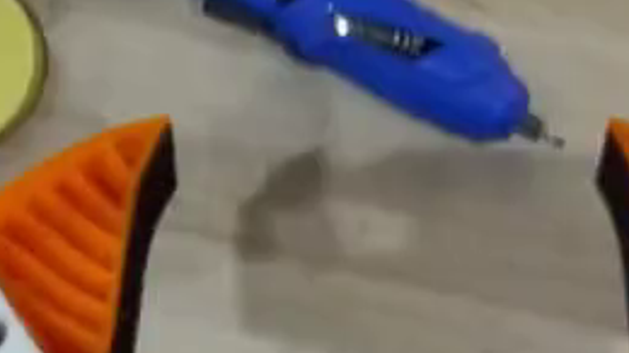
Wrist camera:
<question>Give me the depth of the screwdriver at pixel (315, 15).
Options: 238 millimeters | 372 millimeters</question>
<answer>372 millimeters</answer>
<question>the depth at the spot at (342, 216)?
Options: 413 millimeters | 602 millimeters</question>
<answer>413 millimeters</answer>
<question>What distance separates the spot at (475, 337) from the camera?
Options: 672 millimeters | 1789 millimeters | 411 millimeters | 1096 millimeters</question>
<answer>411 millimeters</answer>
